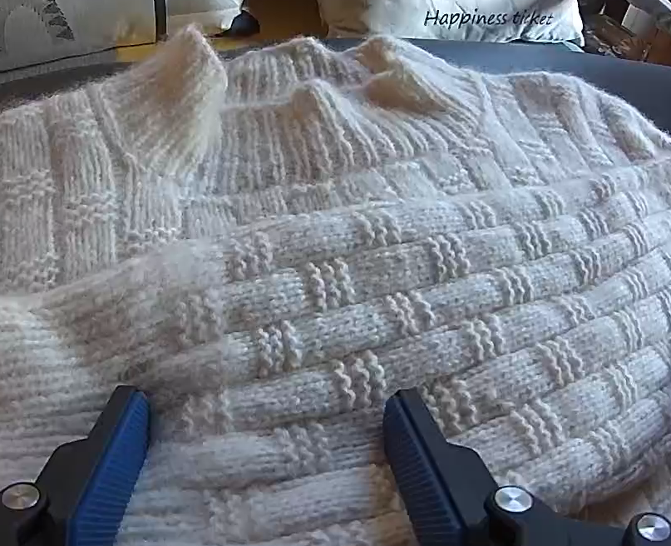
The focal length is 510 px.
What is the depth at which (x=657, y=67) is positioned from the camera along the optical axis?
38.5cm

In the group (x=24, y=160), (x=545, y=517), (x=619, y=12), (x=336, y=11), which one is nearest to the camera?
(x=545, y=517)

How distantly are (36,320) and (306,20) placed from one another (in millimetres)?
645

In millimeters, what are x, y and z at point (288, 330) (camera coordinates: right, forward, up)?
(-12, 131, -15)

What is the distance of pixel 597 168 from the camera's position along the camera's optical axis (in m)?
0.223

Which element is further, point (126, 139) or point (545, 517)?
point (126, 139)

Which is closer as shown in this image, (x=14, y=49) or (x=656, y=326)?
(x=656, y=326)

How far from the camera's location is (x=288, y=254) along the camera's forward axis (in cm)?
14.2

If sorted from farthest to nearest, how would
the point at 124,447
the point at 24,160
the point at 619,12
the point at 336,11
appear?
the point at 619,12
the point at 336,11
the point at 24,160
the point at 124,447

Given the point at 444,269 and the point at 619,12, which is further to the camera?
the point at 619,12

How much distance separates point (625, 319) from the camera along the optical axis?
6.07 inches

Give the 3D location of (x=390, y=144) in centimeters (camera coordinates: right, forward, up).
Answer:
(2.1, 18.7, 4.8)

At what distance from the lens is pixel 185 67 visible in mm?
170

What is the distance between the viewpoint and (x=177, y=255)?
136 mm

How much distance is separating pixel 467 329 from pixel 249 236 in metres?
0.068

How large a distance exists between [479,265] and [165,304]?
9.3 cm

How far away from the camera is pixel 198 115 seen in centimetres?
17.1

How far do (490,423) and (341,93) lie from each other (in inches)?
5.48

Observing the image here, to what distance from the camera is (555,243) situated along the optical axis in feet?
0.550

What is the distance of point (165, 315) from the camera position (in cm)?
12.6

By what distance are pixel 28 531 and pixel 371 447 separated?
8.0cm

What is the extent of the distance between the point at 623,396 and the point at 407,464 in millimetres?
82

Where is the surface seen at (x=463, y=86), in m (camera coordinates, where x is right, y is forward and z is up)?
(0.062, 0.224, 0.086)
